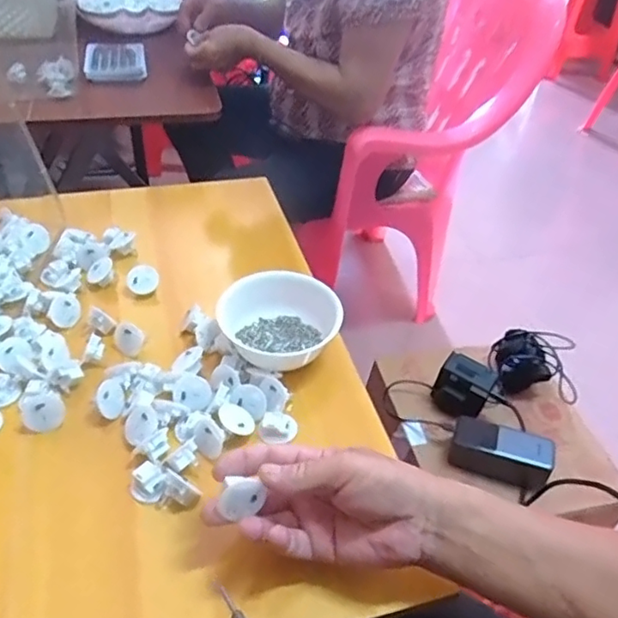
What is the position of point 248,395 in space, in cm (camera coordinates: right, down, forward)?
(-5.3, 7.5, 51.3)

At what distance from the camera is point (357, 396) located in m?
0.537

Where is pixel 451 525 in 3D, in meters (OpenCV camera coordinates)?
(0.092, 0.140, 0.381)

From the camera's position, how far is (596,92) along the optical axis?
100.35 inches

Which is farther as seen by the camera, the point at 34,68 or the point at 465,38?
the point at 465,38

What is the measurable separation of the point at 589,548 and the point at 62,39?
1.014 metres

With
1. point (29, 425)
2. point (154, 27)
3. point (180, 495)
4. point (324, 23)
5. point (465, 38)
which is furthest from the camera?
point (465, 38)

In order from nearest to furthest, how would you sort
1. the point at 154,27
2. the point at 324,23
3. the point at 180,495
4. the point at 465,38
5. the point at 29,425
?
the point at 180,495 → the point at 29,425 → the point at 324,23 → the point at 154,27 → the point at 465,38

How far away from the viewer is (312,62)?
924mm

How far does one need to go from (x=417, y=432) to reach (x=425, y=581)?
444 mm

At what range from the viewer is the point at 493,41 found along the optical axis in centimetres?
117.0

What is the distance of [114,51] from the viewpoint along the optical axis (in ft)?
3.337

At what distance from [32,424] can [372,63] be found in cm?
74.5

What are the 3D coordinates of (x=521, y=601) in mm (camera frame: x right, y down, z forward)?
(134, 184, 371)

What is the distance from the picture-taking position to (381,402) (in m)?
0.891

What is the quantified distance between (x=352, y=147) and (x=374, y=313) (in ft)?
1.496

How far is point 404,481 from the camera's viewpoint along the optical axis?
1.273 ft

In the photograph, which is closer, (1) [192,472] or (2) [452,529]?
(2) [452,529]

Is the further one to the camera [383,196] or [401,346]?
[401,346]

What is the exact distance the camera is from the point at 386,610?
1.324ft

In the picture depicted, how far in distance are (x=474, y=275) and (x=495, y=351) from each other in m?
0.822

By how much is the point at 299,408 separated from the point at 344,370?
0.055 metres

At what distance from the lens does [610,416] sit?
4.973ft
